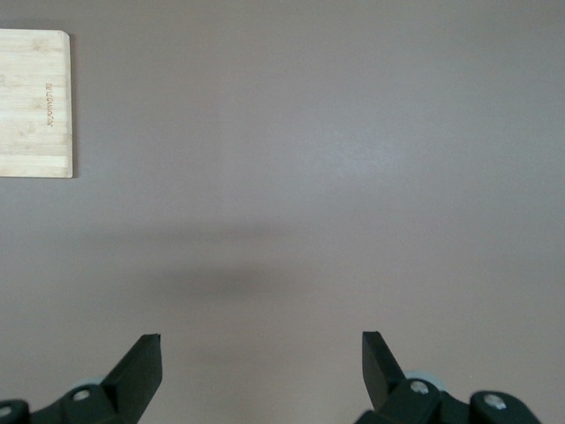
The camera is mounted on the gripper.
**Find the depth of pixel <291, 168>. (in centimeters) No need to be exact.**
57 cm

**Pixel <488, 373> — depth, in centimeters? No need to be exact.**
59 cm

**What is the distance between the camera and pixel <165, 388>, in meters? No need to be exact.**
0.61 m

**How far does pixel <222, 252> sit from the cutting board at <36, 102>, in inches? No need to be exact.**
15 in

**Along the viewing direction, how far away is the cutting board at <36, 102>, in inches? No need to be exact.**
22 in

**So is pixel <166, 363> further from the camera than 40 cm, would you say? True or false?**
true

